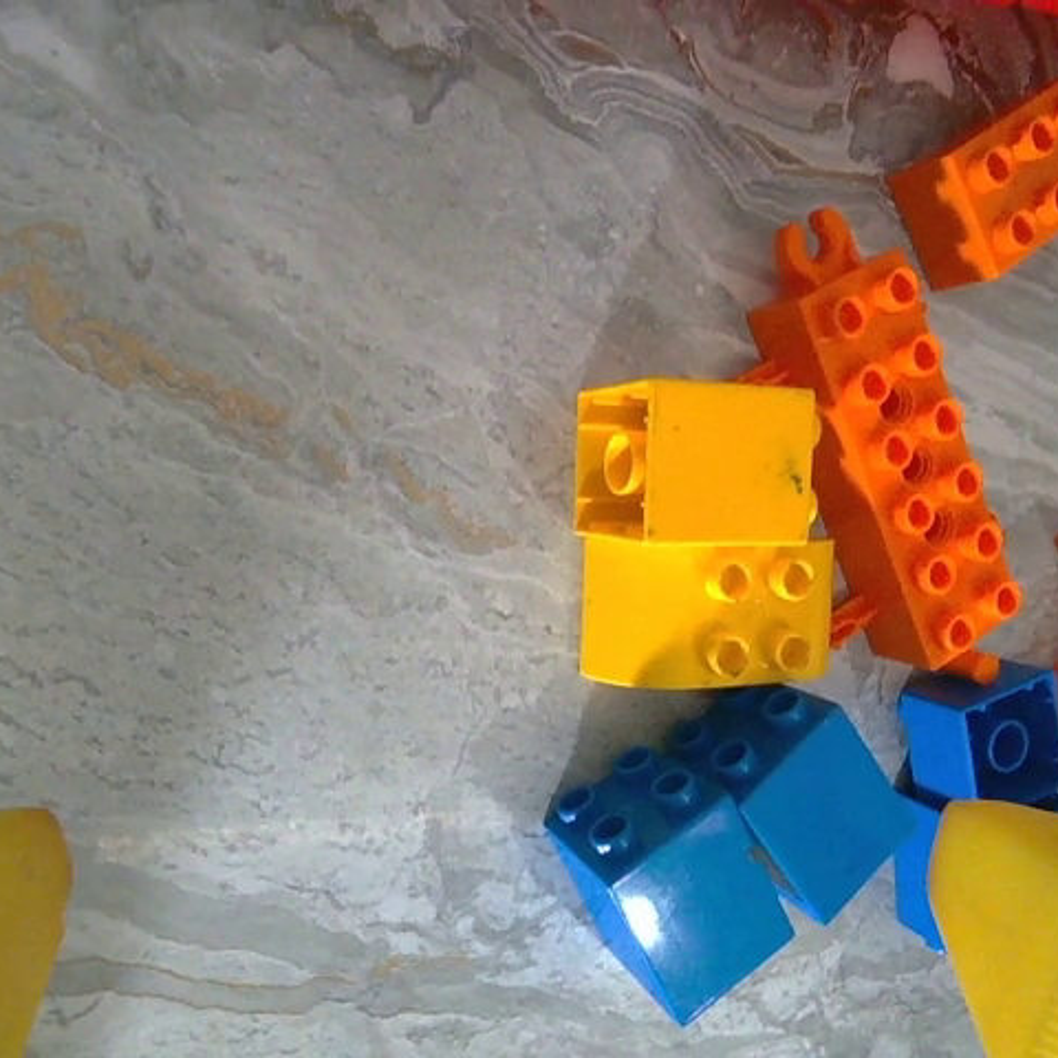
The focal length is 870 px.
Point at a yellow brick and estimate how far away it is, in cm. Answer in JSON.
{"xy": [704, 616], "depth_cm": 18.2}
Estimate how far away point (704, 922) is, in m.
0.173
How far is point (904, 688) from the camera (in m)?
0.224
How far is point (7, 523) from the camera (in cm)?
15.5
